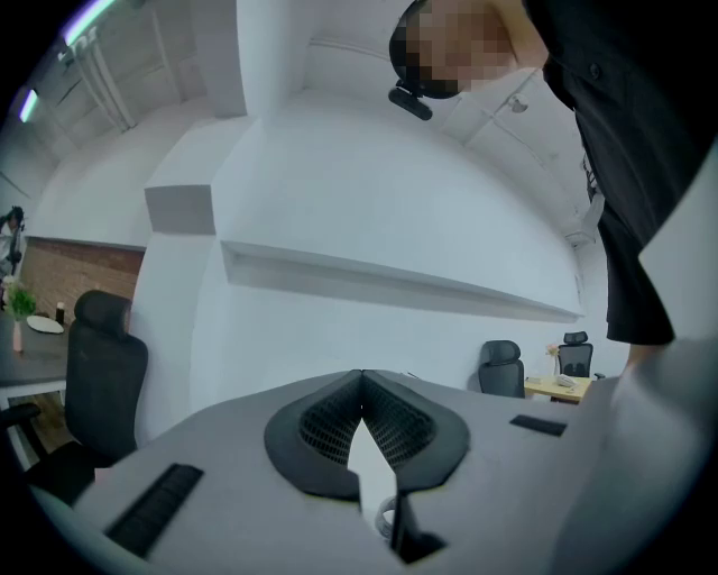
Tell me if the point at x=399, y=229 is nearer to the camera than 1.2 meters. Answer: yep
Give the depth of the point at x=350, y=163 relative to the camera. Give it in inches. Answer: 30.5 inches
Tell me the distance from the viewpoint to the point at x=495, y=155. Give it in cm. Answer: 123.4 centimeters
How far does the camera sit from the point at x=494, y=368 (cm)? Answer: 82.8 centimeters
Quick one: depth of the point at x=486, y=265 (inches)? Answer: 34.9 inches
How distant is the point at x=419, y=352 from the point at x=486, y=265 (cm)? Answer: 66.1 centimeters
